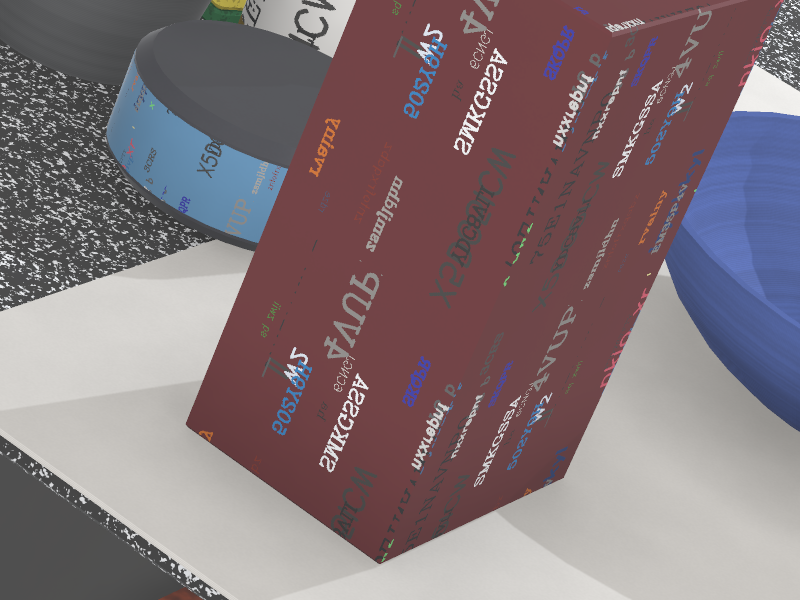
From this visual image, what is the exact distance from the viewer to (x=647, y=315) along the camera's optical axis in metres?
1.10

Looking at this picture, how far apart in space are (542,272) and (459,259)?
0.077 ft

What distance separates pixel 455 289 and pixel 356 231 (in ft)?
0.10

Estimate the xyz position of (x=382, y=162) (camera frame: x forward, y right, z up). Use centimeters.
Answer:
(88.5, -0.4, 3.4)

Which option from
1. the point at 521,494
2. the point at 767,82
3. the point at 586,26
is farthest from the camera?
the point at 767,82

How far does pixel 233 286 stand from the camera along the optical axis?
101.4 cm

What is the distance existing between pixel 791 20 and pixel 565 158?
0.54m

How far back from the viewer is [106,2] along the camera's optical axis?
1083mm

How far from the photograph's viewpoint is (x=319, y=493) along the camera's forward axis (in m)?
0.92

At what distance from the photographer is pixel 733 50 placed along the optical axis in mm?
912

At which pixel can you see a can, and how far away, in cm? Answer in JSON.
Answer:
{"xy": [214, 122], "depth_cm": 102.1}

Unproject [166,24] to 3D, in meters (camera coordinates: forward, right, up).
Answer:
(1.096, -0.071, 0.084)

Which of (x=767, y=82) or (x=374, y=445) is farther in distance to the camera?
(x=767, y=82)

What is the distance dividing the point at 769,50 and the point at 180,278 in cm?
40.2

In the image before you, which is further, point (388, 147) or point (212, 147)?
point (212, 147)

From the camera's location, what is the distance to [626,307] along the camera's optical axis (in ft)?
3.12

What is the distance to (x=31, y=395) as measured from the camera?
920mm

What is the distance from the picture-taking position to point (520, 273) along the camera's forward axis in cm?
87.8
